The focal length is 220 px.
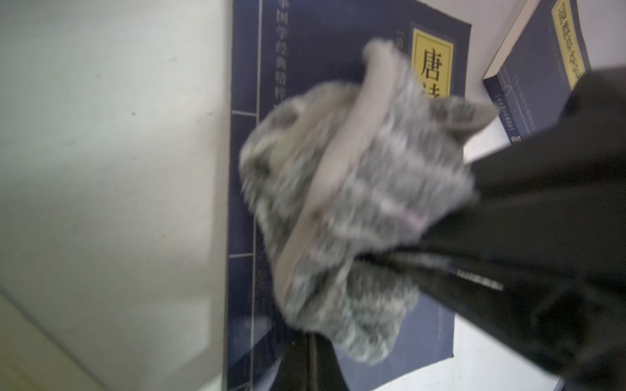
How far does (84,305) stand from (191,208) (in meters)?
0.040

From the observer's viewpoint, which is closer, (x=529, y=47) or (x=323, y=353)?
(x=323, y=353)

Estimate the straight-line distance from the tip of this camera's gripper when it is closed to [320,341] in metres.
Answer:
0.023

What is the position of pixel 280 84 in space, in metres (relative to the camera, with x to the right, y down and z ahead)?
(-0.012, -0.039, 0.084)

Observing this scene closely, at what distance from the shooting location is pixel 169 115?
72 mm

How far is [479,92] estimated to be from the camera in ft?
0.435

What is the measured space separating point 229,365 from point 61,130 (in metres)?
0.091

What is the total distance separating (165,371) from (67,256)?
0.048 m

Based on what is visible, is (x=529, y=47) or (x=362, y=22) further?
(x=529, y=47)

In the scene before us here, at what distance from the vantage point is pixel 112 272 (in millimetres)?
69

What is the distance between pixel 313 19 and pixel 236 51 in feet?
0.111

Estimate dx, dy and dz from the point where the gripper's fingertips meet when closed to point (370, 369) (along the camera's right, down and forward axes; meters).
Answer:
(0.030, 0.032, 0.014)

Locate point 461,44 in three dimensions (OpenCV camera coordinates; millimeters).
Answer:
(84, -78, 121)

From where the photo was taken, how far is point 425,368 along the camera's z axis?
0.130 metres

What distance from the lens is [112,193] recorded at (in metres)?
0.067

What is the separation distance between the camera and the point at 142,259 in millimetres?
72

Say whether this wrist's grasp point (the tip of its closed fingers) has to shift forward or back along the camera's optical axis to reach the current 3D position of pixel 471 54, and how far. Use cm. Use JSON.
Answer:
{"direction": "forward", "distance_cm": 3.0}

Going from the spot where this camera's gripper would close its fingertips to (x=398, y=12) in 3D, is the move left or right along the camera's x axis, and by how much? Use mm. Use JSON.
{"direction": "right", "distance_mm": 41}

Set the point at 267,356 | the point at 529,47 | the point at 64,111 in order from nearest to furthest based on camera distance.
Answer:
the point at 64,111 < the point at 267,356 < the point at 529,47

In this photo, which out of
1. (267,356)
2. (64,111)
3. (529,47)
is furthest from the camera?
(529,47)

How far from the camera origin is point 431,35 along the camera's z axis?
0.365ft

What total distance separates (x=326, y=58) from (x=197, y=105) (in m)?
0.053

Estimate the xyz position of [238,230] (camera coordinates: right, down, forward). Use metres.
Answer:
(-0.027, 0.013, 0.082)

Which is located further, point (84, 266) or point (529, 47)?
point (529, 47)

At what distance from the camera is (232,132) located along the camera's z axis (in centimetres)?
8.0

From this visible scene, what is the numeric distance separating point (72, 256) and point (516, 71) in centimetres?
23.3

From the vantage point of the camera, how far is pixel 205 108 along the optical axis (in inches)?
2.97
